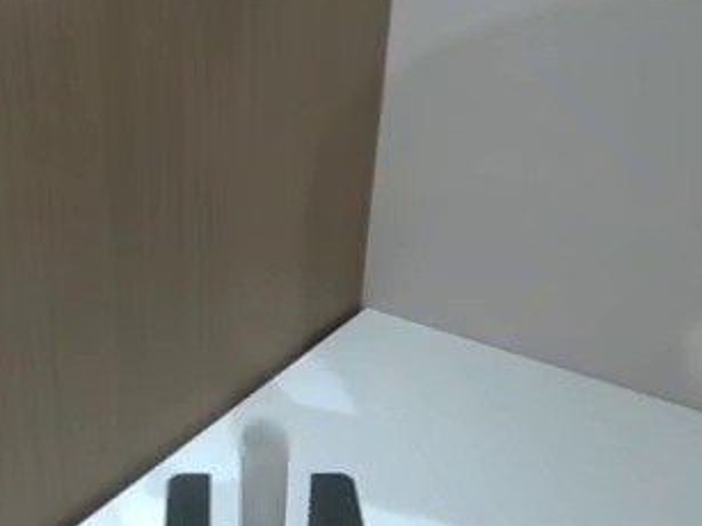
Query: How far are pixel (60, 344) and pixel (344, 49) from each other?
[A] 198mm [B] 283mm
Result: B
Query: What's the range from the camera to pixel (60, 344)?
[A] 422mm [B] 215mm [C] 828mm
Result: A
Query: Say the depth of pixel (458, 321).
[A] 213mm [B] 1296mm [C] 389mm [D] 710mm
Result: D
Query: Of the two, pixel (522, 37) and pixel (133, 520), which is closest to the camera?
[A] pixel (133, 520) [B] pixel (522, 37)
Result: A
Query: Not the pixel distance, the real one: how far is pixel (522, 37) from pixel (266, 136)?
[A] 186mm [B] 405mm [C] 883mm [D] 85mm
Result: A
